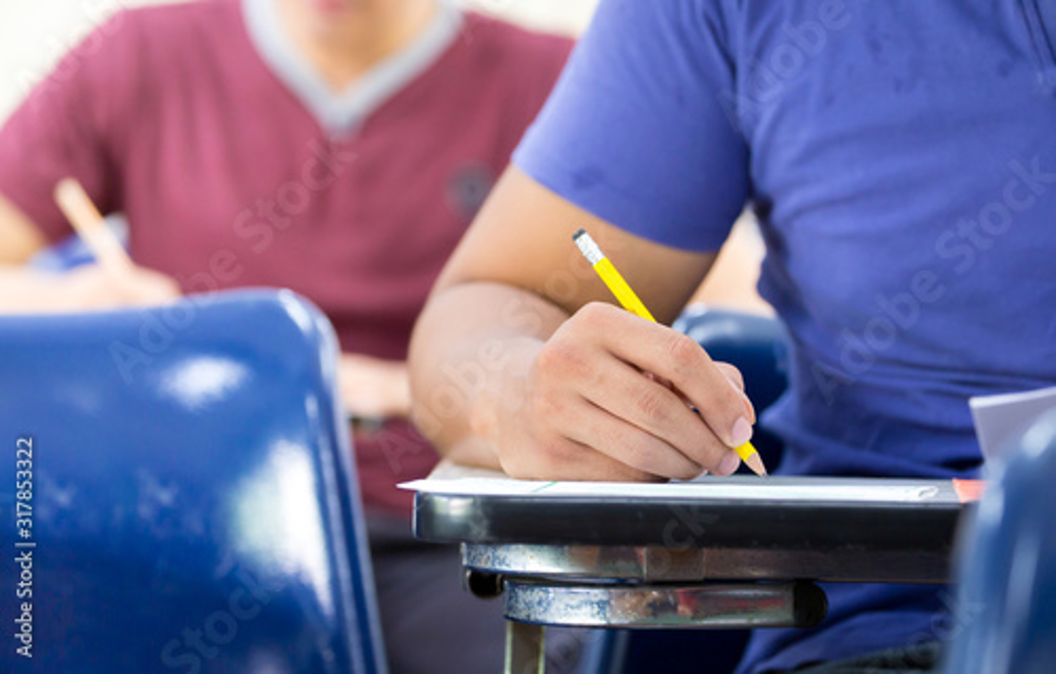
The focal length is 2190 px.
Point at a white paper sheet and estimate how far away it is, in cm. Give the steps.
Location: (689, 491)
Edges: (402, 487), (938, 491)
Size in pixels = √((938 - 402)² + (491 - 487)²) = 536 px
Physical size ≈ 25.5 cm
Distance from the camera = focal length · physical size / size in pixels = 2190 · 25.5 / 536 = 104.2 cm
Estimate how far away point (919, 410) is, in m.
1.33
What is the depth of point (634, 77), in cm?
140.3
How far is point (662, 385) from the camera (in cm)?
111.1
